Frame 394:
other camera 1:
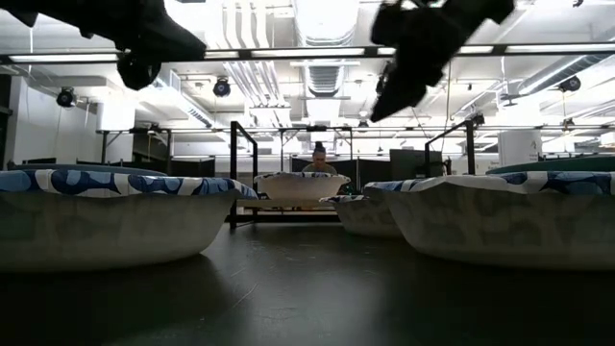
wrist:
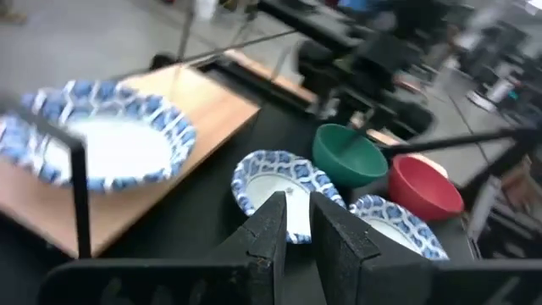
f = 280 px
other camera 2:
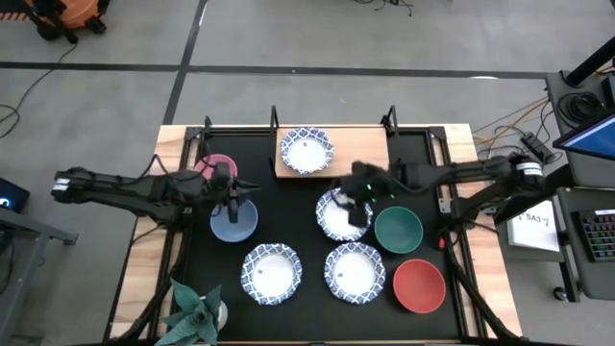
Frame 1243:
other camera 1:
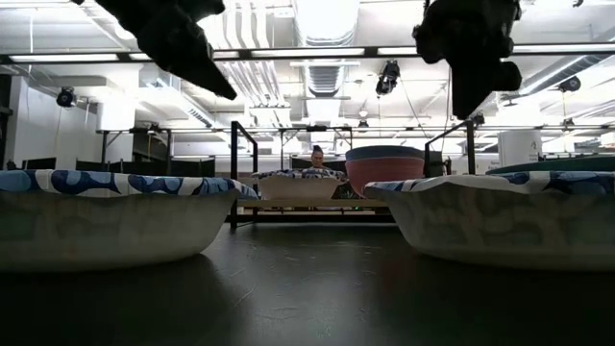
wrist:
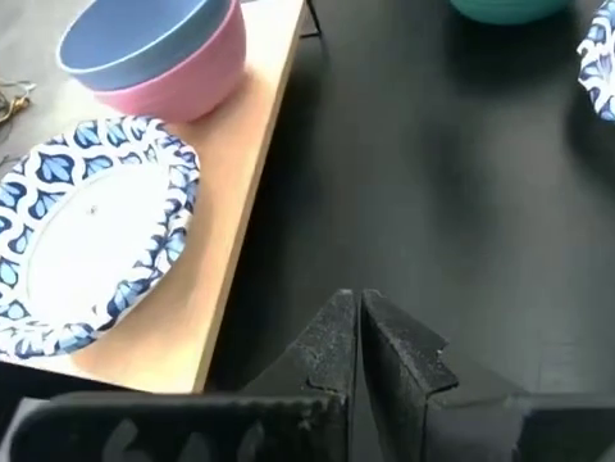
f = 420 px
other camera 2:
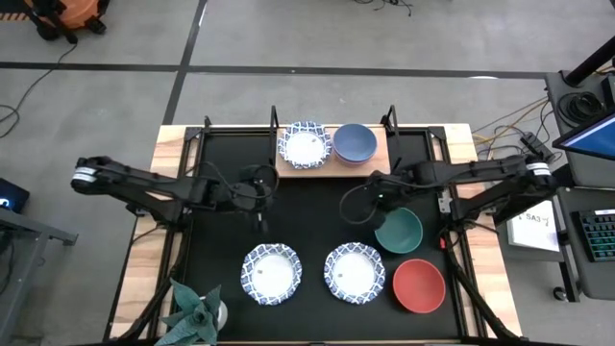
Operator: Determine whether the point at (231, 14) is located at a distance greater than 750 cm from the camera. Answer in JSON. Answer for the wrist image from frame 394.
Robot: {"value": false}
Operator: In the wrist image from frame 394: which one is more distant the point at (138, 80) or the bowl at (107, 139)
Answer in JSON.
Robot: {"value": "point at (138, 80)"}
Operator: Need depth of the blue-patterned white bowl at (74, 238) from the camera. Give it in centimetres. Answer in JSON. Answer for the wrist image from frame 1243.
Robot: {"value_cm": 34.0}
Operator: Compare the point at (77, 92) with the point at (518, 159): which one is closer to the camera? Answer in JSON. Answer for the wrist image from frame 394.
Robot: {"value": "point at (77, 92)"}
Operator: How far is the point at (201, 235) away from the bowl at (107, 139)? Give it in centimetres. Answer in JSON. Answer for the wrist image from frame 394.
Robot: {"value_cm": 17.2}
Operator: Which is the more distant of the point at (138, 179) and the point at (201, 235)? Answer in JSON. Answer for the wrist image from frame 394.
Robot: {"value": "point at (201, 235)"}
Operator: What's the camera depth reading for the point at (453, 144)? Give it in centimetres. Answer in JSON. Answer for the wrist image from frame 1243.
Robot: {"value_cm": 33.0}
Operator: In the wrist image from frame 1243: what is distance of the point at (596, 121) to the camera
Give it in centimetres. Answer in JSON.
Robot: {"value_cm": 29.9}
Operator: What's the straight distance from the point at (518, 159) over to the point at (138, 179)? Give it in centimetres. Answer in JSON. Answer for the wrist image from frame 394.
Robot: {"value_cm": 74.7}
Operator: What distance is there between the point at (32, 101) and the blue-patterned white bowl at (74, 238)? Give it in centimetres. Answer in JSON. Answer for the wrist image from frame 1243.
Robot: {"value_cm": 264.1}
